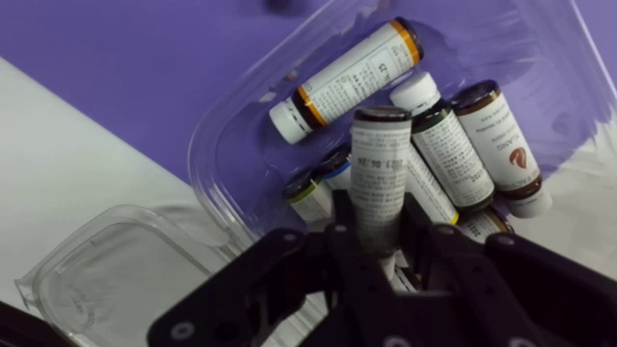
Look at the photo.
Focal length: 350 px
What is the distance between the white printed label located at 381,163 and the spot at 18,204, measured point to point? Somewhere around 22.1 cm.
Distance from camera to the spot at 18,204 minus distance to the white printed label located at 381,163: what is it? The spot at 18,204 is 7.3 cm farther back.
In the actual world, the spot at 78,247 is how far from the spot at 435,253? That's roughly 21.9 cm.
Camera-to-spot at 410,33 range? About 15.8 cm.
From the camera's point of view, which is nearer: the spot at 78,247 or the spot at 435,253? Going with the spot at 435,253.
Which of the spot at 573,113 and the spot at 448,248 is at the greater distance from the camera? the spot at 573,113
